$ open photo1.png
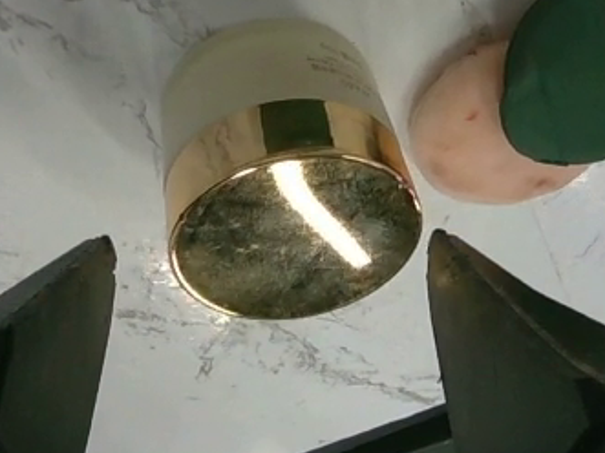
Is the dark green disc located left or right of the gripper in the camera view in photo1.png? right
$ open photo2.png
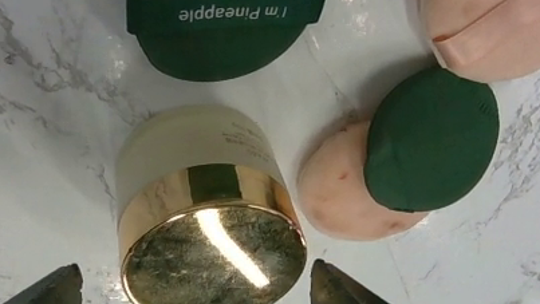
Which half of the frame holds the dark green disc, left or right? right
